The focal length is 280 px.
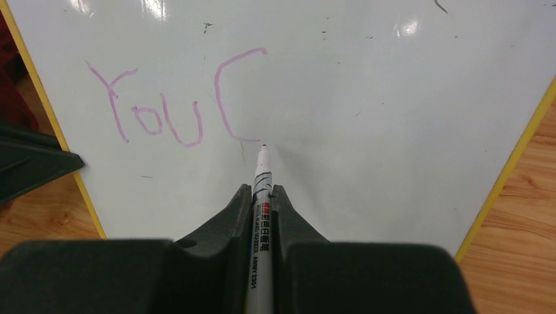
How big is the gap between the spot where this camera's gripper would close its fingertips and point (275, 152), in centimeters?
6.9

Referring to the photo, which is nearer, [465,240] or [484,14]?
[484,14]

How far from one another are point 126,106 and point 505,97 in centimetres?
25.8

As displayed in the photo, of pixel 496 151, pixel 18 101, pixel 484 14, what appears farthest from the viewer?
pixel 18 101

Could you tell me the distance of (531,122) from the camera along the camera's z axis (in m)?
0.179

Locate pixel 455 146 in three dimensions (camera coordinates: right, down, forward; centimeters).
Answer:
(12.5, -0.7, 19.4)

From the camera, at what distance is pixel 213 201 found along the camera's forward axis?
248mm

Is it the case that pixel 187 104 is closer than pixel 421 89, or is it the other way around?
pixel 421 89

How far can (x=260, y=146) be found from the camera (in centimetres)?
21.3

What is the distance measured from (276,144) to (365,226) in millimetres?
107

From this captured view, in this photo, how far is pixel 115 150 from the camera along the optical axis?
0.758 ft

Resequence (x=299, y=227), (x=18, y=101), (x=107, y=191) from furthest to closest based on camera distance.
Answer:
(x=18, y=101)
(x=107, y=191)
(x=299, y=227)

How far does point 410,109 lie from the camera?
185mm

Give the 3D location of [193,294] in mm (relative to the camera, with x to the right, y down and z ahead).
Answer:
(-15, 25, 49)

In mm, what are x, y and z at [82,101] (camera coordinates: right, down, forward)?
(-146, -41, 211)

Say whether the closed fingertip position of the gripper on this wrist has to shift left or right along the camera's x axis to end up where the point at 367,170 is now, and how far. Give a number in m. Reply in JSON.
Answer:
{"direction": "right", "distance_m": 0.075}

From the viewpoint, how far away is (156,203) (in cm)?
25.6

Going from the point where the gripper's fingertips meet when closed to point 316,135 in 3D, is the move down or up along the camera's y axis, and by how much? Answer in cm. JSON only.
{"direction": "up", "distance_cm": 3.4}

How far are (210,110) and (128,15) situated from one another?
78 millimetres

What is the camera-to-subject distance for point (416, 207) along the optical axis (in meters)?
0.223

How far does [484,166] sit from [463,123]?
41 mm

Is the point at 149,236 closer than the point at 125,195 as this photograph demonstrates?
No

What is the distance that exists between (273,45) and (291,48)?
1.2 cm

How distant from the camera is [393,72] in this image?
0.175 metres

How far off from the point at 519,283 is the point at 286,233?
13.10 inches

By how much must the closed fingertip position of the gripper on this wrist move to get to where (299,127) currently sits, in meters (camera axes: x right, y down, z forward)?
(0.023, -0.039, 0.052)

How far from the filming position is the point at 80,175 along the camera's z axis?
0.249m
